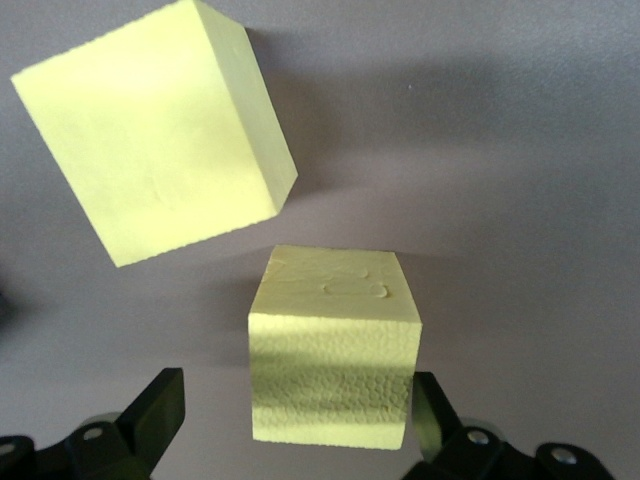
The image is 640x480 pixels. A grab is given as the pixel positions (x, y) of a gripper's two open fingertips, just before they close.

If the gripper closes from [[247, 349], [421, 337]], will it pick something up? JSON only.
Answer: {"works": true}

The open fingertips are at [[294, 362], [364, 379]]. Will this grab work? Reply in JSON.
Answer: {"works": false, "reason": "too_narrow"}

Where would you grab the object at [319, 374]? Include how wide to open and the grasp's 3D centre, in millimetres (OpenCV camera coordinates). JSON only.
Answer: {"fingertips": [[240, 332], [427, 341]], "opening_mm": 82, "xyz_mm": [4, 41, 169]}

